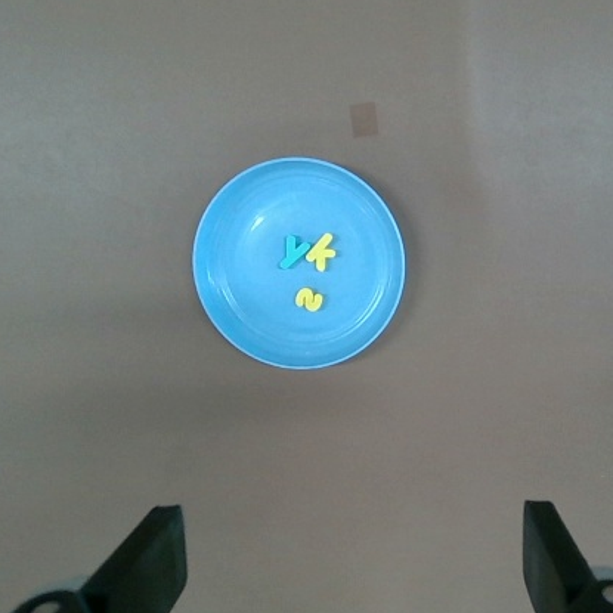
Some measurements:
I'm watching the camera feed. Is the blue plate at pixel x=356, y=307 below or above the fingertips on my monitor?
above
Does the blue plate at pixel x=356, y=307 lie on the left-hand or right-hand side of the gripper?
left
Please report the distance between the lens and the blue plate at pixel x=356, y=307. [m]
0.554 meters
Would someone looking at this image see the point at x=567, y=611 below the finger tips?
yes
